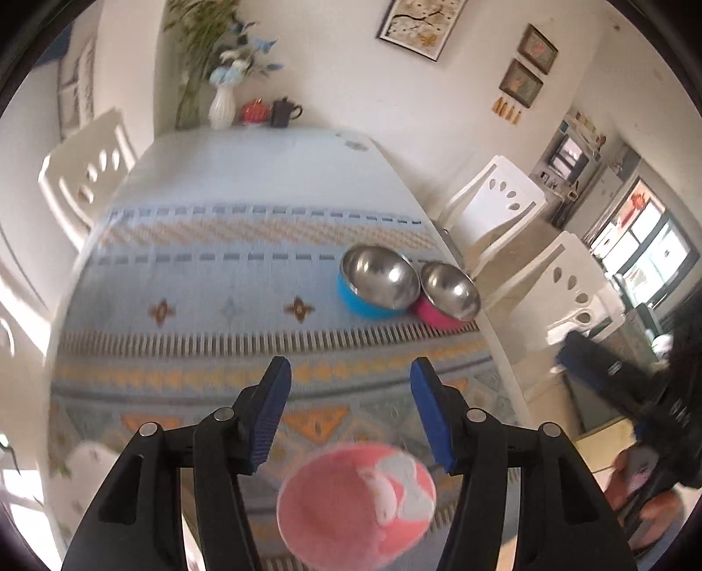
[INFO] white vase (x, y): (221,107)
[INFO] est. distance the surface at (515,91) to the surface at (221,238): 128.5cm.
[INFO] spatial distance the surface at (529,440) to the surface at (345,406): 24.7cm.
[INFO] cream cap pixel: Not found.
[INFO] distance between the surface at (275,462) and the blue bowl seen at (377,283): 26.7cm.
